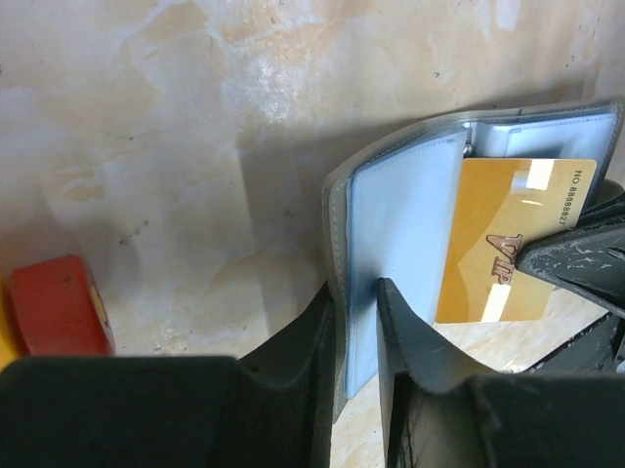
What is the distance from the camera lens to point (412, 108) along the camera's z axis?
141 mm

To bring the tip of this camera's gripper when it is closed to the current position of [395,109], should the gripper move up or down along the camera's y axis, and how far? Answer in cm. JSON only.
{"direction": "up", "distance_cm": 6.0}

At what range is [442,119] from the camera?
0.480 ft

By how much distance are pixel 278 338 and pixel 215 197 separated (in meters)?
0.048

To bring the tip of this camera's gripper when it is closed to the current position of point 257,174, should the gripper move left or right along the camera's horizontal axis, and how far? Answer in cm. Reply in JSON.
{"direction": "left", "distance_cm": 3.2}

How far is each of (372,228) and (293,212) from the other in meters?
0.026

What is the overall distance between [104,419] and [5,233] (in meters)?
0.089

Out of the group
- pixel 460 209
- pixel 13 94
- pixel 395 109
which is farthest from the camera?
pixel 460 209

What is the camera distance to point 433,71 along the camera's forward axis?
13.8 cm

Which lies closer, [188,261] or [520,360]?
[188,261]

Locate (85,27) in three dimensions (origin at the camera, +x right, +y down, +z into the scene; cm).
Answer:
(-4.6, -4.3, 9.2)

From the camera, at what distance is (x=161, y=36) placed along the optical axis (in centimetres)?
9.9

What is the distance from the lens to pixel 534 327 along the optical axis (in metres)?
0.271

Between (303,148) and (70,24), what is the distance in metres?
0.062

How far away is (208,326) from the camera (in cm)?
14.1

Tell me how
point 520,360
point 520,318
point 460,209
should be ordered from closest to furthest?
point 460,209
point 520,318
point 520,360

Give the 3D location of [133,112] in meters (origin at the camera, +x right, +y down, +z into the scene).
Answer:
(-0.041, -0.028, 0.103)

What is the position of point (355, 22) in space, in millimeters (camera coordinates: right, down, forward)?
(12, -60, 118)

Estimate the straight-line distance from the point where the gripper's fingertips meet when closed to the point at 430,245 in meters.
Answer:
0.034

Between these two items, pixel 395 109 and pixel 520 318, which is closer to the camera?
pixel 395 109

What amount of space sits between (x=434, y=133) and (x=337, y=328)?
73 millimetres

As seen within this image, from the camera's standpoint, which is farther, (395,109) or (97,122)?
(395,109)

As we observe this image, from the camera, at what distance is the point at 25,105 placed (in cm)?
9.4

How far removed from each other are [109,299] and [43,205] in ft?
0.102

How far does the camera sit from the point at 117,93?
0.100 m

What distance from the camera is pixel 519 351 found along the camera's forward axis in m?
0.277

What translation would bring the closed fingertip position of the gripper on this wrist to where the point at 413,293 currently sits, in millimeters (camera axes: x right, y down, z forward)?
(23, 5, 16)
